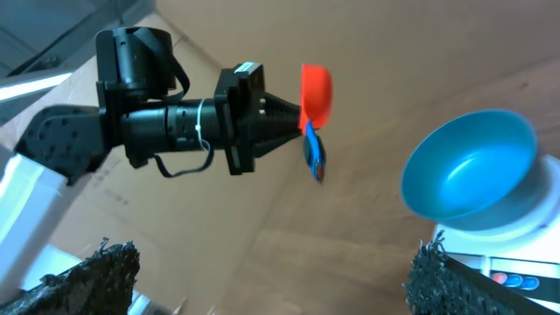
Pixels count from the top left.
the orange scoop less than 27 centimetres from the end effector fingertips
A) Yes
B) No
A

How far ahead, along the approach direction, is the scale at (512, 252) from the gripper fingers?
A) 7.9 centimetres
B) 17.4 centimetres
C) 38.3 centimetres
B

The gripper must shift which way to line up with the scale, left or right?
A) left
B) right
B

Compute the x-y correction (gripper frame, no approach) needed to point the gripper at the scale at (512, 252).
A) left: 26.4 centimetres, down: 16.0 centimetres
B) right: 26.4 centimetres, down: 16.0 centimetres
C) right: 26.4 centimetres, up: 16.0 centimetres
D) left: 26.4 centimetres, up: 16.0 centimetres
B

